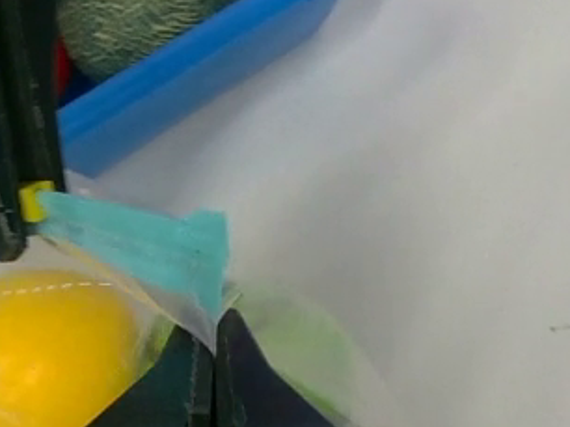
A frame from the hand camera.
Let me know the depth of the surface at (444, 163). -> roughly 0.512 m
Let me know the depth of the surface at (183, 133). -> roughly 0.493 m
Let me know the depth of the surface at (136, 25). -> roughly 0.398 m
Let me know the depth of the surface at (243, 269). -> roughly 0.462 m
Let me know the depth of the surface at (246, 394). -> roughly 0.097 m
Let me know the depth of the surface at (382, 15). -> roughly 0.556 m
